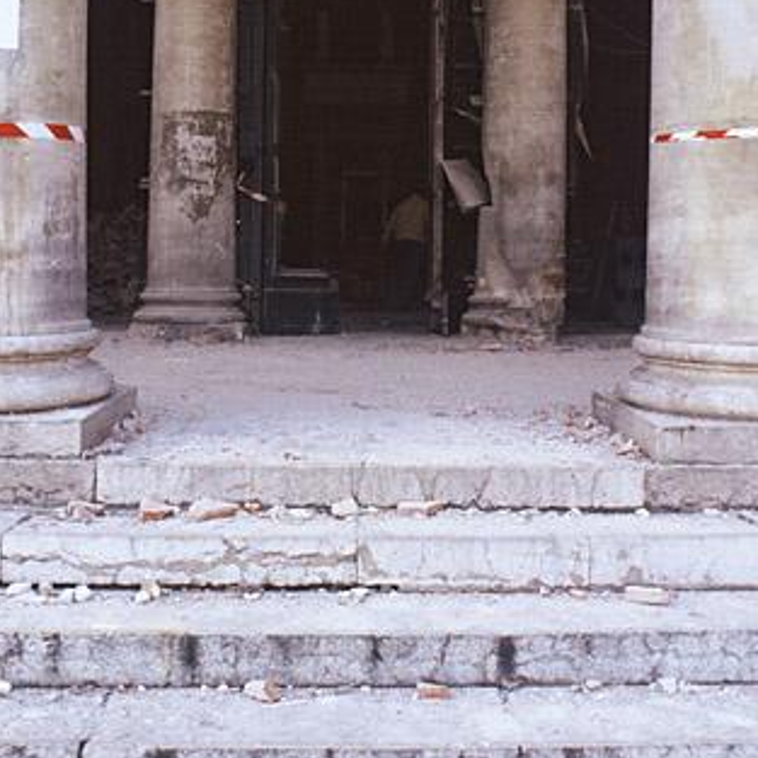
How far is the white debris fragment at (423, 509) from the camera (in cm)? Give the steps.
Endpoints: (396, 509), (444, 507)
Actual span ≈ 18.4 cm
Span in the image = √((444 − 396)² + (509 − 507)²) = 48 px
Focal length ≈ 1220 px
Depth = focal length × actual span ÷ span in the image = 1220 × 18.4 ÷ 48 = 467.7 cm
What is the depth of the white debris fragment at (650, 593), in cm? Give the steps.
Endpoints: (623, 593), (672, 596)
Actual span ≈ 16.5 cm
Span in the image = √((672 − 623)² + (596 − 593)²) = 49 px
Depth = focal length × actual span ÷ span in the image = 1220 × 16.5 ÷ 49 = 410.8 cm
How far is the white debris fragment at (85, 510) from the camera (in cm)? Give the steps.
Endpoints: (66, 509), (104, 513)
Actual span ≈ 14.7 cm
Span in the image = √((104 − 66)² + (513 − 509)²) = 38 px
Depth = focal length × actual span ÷ span in the image = 1220 × 14.7 ÷ 38 = 471.9 cm
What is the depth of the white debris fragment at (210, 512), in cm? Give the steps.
Endpoints: (188, 511), (239, 509)
Actual span ≈ 19.4 cm
Span in the image = √((239 − 188)² + (511 − 509)²) = 51 px
Depth = focal length × actual span ÷ span in the image = 1220 × 19.4 ÷ 51 = 464.1 cm
